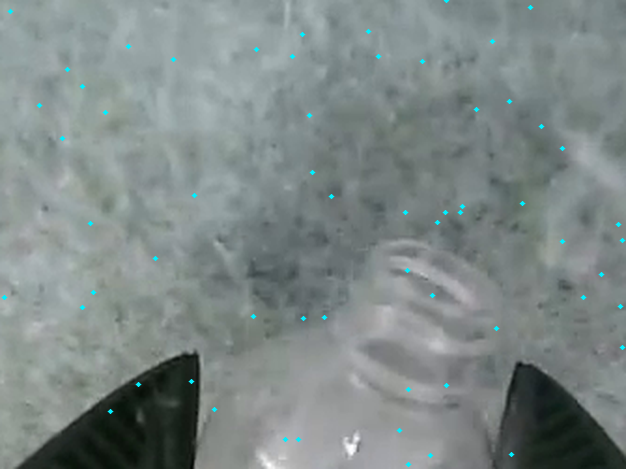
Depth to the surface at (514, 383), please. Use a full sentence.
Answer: In this image, the depth of the surface at (514, 383) is roughly 13.1 centimetres.
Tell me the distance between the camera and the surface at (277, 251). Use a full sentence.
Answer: The surface at (277, 251) sits 13.1 centimetres from the camera.
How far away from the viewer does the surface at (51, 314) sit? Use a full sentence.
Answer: In this image, the depth of the surface at (51, 314) is roughly 13.7 centimetres.
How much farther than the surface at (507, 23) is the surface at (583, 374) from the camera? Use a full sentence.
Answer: Subtracting the depth of the surface at (507, 23) from that of the surface at (583, 374) gives 2.2 centimetres.
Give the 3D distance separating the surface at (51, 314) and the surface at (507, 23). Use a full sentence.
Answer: The straight-line distance between the surface at (51, 314) and the surface at (507, 23) is 8.3 centimetres.
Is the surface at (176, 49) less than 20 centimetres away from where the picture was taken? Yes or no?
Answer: Yes.
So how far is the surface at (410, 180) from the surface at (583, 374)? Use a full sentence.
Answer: The distance of the surface at (410, 180) from the surface at (583, 374) is about 4.5 centimetres.
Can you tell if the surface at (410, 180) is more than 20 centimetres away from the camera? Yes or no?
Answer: No.
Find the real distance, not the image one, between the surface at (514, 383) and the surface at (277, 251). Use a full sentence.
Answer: Measured in 3D, the distance from the surface at (514, 383) to the surface at (277, 251) is 4.2 centimetres.
